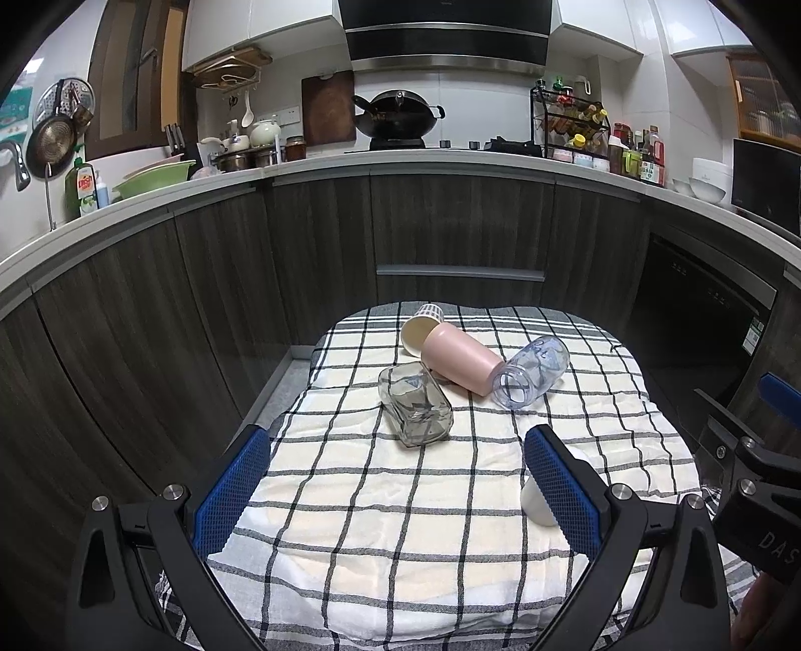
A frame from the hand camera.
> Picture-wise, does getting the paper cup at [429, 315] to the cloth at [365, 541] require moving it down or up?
Down.
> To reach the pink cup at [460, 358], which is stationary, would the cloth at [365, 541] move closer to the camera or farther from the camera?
Farther.
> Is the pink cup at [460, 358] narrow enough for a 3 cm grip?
No.
